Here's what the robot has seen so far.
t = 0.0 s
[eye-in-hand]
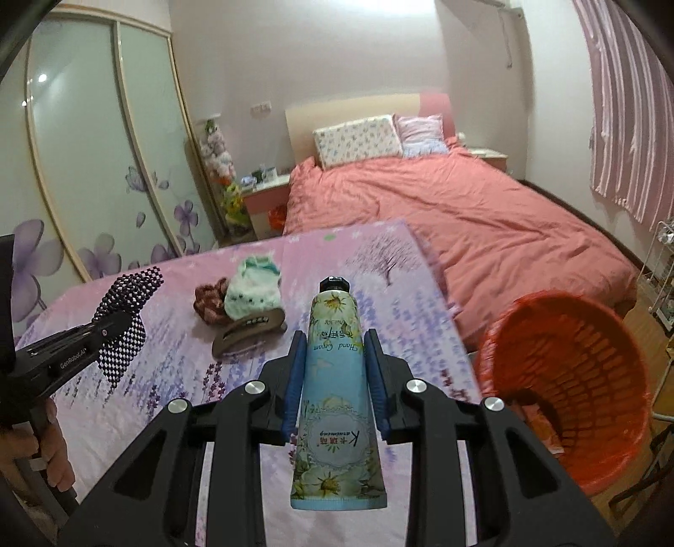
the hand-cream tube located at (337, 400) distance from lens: 0.3 feet.
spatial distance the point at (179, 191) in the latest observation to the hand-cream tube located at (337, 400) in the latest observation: 7.1 feet.
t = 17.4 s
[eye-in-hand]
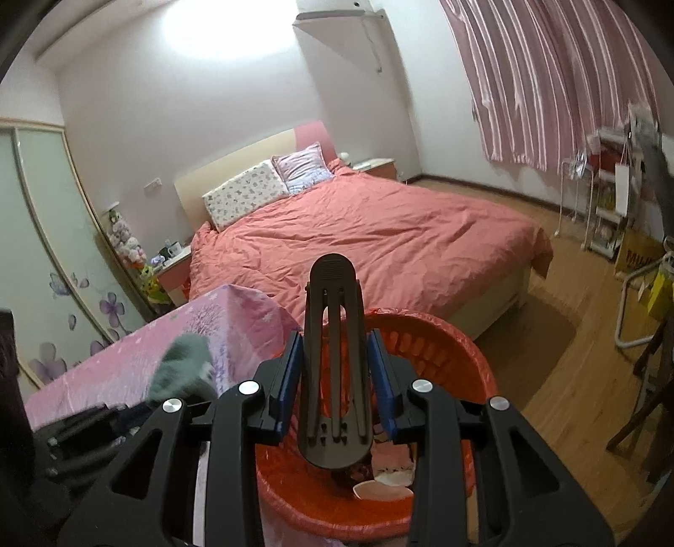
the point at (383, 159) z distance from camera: 8.4 feet.
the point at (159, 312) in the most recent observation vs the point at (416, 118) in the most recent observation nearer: The point at (159, 312) in the most recent observation.
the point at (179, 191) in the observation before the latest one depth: 5.6 feet.
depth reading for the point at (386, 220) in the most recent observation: 3.8 feet.
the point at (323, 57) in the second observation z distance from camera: 6.5 feet.
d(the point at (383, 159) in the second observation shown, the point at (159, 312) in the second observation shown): 9.1 feet.
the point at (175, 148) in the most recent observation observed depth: 5.9 feet.
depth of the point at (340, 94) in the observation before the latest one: 6.2 feet.
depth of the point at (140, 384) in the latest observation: 1.0 feet.
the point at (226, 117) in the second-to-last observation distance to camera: 6.1 feet.
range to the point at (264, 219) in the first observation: 7.0 feet.
